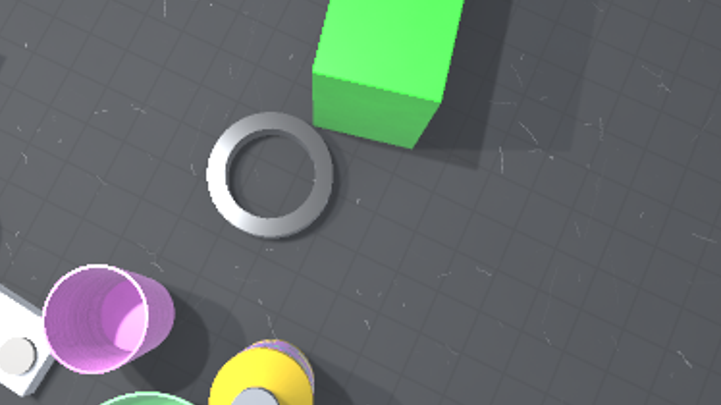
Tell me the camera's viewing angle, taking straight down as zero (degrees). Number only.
8
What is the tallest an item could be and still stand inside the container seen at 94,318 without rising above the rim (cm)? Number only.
11.4
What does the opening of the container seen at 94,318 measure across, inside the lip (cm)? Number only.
6.9
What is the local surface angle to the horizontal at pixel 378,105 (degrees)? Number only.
90
